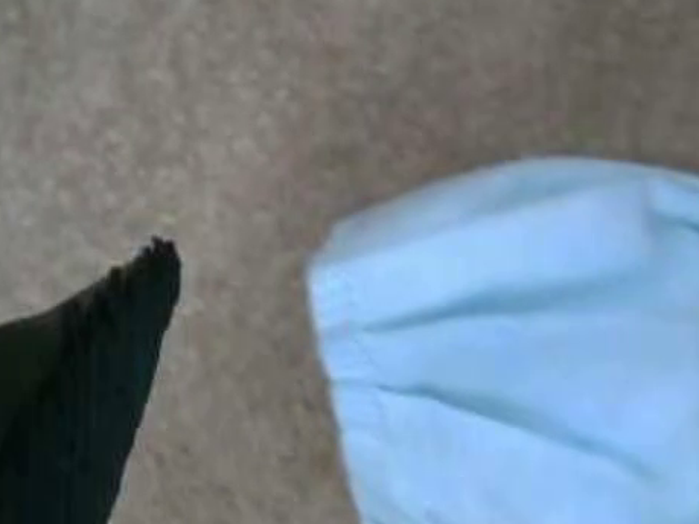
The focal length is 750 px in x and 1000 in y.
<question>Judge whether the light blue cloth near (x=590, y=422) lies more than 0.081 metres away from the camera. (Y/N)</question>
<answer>Y</answer>
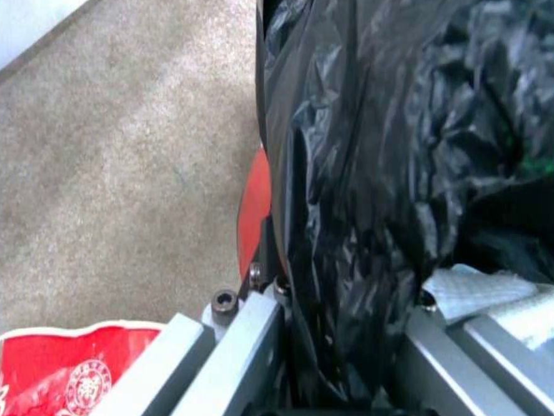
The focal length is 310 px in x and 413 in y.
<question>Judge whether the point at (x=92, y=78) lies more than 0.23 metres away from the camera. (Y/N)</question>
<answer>Y</answer>
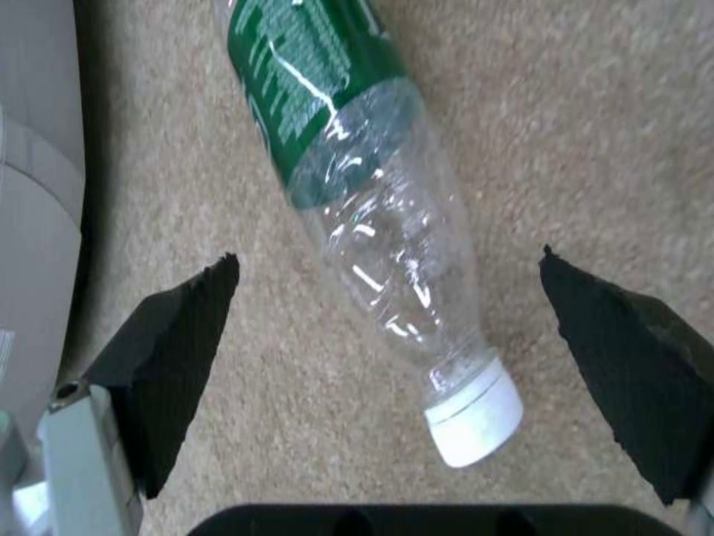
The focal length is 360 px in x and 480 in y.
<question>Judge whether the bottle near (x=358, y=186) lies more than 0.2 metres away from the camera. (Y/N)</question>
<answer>N</answer>
